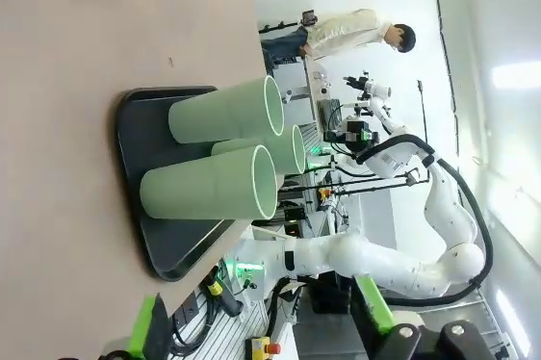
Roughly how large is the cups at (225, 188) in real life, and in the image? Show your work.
Real size ≈ 16.8 cm
Edges: (142, 205), (274, 179)
Size in pixels = sqrt((274 - 142)^2 + (205 - 179)^2) = 135 px
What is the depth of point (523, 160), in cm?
281.8
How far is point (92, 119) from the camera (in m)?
0.35
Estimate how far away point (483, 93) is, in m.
3.55
